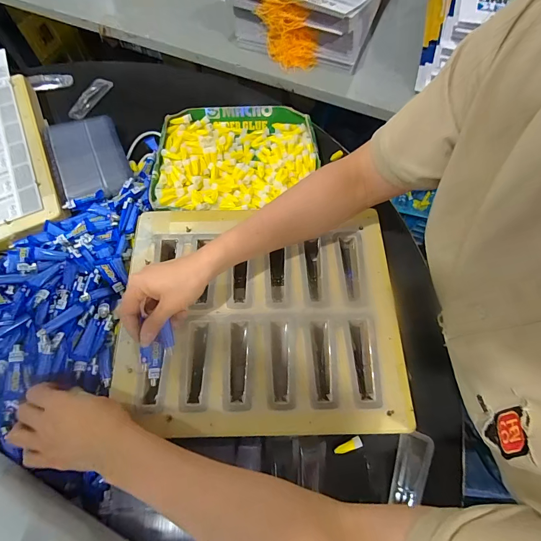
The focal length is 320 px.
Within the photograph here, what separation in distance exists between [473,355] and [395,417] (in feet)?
0.483

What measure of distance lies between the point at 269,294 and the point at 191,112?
0.351 meters

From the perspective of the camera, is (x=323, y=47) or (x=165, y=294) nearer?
(x=165, y=294)

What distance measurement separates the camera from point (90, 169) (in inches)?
19.95

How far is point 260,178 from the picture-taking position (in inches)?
20.51

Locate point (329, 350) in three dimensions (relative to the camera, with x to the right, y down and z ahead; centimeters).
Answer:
(7.3, 9.8, 39.9)

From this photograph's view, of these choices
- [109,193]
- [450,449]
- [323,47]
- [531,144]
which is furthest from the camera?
[323,47]

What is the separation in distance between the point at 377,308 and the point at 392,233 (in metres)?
0.154

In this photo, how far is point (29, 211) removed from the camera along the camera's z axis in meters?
0.471

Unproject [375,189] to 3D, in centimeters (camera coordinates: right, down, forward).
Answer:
(12.2, -9.5, 37.6)

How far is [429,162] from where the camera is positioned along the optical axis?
0.946 ft

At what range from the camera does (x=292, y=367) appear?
390mm

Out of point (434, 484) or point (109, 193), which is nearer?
point (434, 484)

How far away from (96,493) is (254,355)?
0.226 m

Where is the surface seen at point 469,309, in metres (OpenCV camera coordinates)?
(0.159, 0.031, 0.259)

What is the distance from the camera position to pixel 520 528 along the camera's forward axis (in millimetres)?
169

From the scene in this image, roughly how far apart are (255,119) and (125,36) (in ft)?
1.323

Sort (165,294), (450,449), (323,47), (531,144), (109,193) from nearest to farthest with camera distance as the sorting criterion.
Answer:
(531,144)
(165,294)
(450,449)
(109,193)
(323,47)

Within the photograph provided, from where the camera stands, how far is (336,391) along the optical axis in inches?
14.74

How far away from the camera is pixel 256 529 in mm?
232

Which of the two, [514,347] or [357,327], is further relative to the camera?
[357,327]

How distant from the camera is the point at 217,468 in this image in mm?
278

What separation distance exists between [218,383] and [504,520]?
272mm
